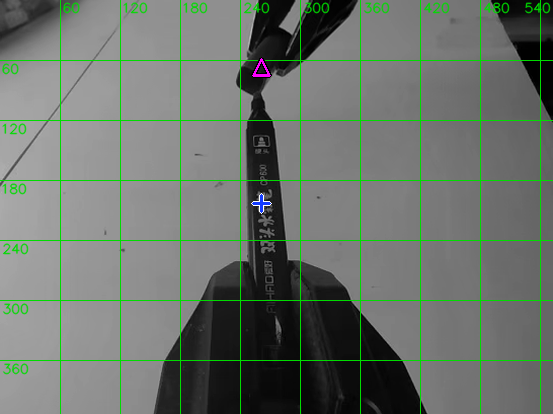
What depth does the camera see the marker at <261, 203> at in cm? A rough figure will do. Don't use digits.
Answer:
Ten centimetres
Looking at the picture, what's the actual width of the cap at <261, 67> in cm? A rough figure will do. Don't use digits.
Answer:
One centimetre
